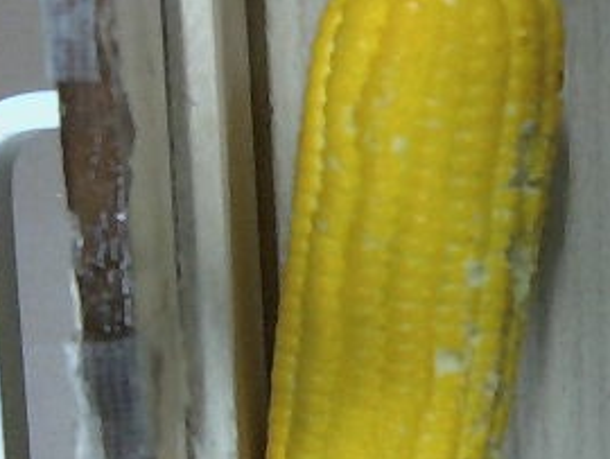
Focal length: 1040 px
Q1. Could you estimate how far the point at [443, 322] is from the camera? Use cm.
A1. 19.0

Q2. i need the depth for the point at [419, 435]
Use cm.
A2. 19.3

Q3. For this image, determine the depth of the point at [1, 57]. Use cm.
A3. 39.3

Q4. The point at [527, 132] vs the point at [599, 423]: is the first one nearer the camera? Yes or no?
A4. Yes

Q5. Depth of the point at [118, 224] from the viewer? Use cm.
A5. 17.6

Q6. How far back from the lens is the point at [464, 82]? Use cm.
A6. 18.4

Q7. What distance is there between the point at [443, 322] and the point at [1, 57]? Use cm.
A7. 25.6

